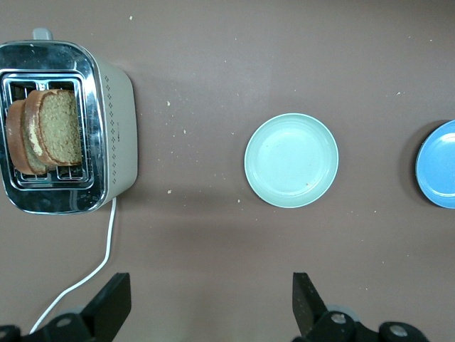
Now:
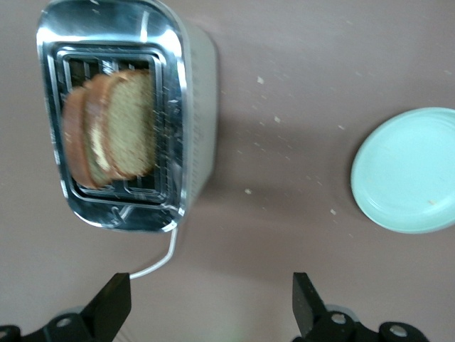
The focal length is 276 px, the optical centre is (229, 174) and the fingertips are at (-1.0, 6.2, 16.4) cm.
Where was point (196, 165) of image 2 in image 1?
[116, 159]
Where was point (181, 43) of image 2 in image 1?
[96, 71]
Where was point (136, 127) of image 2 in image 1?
[65, 128]
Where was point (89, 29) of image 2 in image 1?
[28, 63]
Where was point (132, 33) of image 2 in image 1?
[60, 65]
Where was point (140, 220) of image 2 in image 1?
[70, 202]
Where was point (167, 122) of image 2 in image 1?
[88, 123]
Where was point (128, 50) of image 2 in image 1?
[57, 76]
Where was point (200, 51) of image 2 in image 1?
[112, 78]
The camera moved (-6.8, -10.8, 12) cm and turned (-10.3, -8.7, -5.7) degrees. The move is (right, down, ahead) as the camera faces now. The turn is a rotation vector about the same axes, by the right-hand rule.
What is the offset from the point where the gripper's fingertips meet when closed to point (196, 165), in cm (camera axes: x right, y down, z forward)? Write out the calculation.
Match in image 1: (116, 159)
Lens distortion: small
Without the rotation = (116, 159) rotated by (10.3, 8.7, 5.7) degrees = (164, 101)
Parallax in y = 101 - 165 = -64 px
Pixels from centre = 101 - 174 = -73 px
Depth = (focal length · move down - pixels from centre · move ahead) / parallax = (276 · (-10.8) - (-73) · 12) / (-64) = (-2980.8 - (-876)) / (-64) = -2104.8 / (-64) = 32.9 cm
Right of the camera = (x - centre x) · depth / focal length = (196 - 229) · 32.9 / 276 = -3.9 cm
Down from the camera = (y - centre y) · depth / focal length = (165 - 174) · 32.9 / 276 = -1.1 cm
Offset = (right, down, depth) - fingertips = (-3.9, -1.1, 32.9) - (-1.0, 6.2, 16.4) = (-2.9, -7.3, 16.5) cm
Between the fingers? no
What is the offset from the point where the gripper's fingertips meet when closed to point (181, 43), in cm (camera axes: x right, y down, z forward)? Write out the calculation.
Match in image 1: (96, 71)
Lens distortion: small
Without the rotation = (96, 71) rotated by (10.3, 8.7, 5.7) degrees = (149, 6)
Parallax in y = 6 - 43 = -37 px
Pixels from centre = 6 - 174 = -168 px
Depth = (focal length · move down - pixels from centre · move ahead) / parallax = (276 · (-10.8) - (-168) · 12) / (-37) = (-2980.8 - (-2016)) / (-37) = -964.8 / (-37) = 26.1 cm
Right of the camera = (x - centre x) · depth / focal length = (181 - 229) · 26.1 / 276 = -4.5 cm
Down from the camera = (y - centre y) · depth / focal length = (43 - 174) · 26.1 / 276 = -12.4 cm
Offset = (right, down, depth) - fingertips = (-4.5, -12.4, 26.1) - (-1.0, 6.2, 16.4) = (-3.5, -18.6, 9.7) cm
Between the fingers? no
